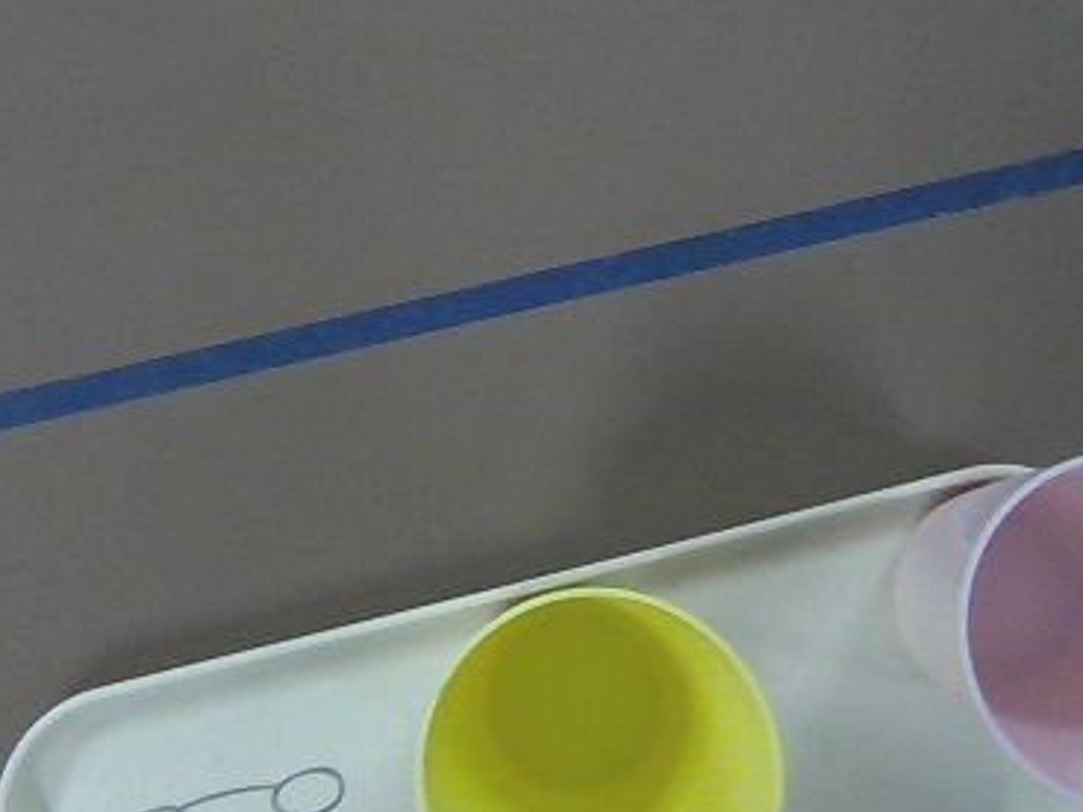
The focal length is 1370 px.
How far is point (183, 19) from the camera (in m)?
0.390
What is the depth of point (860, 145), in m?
0.385
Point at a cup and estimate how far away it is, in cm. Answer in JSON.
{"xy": [595, 757], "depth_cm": 36.5}
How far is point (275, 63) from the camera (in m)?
0.388
